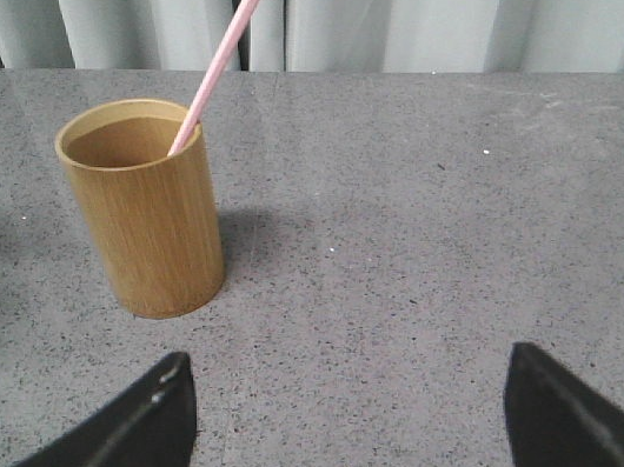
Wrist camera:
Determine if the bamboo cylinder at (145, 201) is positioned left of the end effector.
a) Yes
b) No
a
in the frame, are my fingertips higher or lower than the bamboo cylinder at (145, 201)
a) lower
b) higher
a
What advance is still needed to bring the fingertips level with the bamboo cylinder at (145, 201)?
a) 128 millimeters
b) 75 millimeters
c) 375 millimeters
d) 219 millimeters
d
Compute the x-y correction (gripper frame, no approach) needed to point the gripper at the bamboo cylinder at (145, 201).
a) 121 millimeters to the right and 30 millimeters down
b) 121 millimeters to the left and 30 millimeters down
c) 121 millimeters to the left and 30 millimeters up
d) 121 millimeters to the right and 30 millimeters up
b
